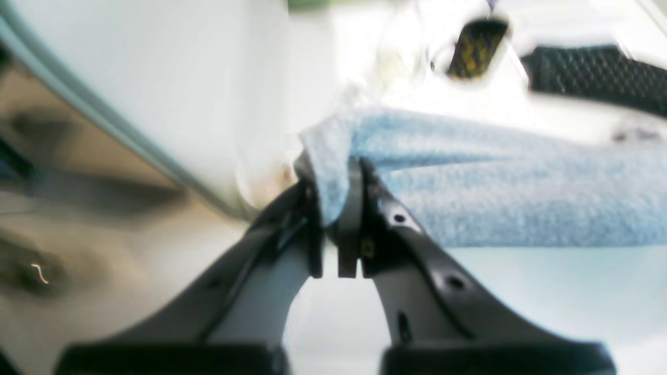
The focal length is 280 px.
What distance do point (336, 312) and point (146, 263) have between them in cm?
28.3

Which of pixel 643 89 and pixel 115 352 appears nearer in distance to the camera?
pixel 115 352

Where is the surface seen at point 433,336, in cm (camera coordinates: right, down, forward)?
(2.1, 3.2, 6.2)

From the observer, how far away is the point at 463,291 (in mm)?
61

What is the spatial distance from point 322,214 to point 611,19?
0.691 m

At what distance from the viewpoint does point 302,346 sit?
347 mm

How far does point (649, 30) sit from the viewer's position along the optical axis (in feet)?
1.506

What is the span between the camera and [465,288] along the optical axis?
62 mm

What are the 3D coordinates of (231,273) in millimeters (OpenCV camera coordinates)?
(-25, 19, 65)

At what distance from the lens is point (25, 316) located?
39.4 cm

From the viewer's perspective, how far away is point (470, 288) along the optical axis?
62 mm

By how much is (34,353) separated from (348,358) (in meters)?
0.424

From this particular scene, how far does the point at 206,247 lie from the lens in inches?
15.72

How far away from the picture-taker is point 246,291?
0.064m

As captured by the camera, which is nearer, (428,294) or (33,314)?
(428,294)

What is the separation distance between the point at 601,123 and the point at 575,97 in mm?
54

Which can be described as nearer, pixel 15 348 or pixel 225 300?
pixel 225 300
